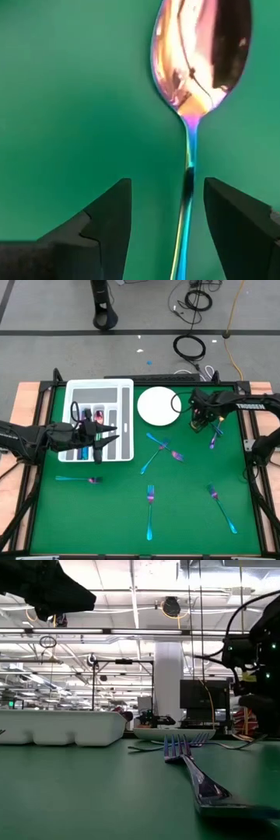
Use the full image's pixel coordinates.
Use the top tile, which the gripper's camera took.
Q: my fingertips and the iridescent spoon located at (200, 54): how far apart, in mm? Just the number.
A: 58
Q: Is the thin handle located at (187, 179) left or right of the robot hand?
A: right
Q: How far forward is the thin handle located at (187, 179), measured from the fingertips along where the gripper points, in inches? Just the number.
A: 0.6
